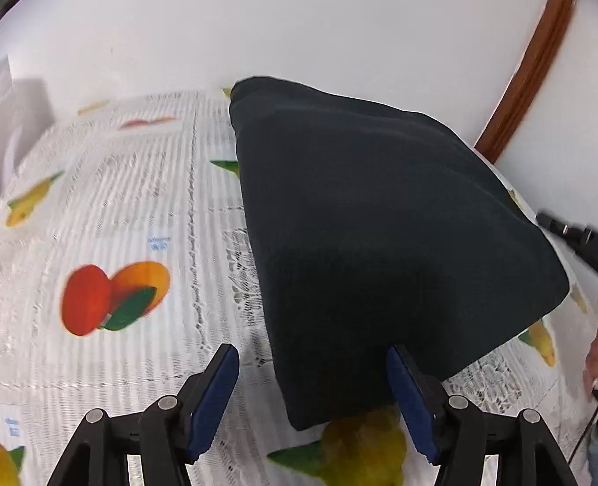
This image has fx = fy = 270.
> What's farther from the viewpoint: the dark folded garment at pixel [382, 237] or the fruit-print tablecloth at pixel [109, 220]?
The fruit-print tablecloth.
> depth check: pixel [304, 424] vs pixel [236, 324], which is farther
Pixel [236, 324].
> depth from camera for pixel [159, 362]
12.0 cm.
> How far off is pixel [178, 194] from whoever took this picture?
20.3 cm.
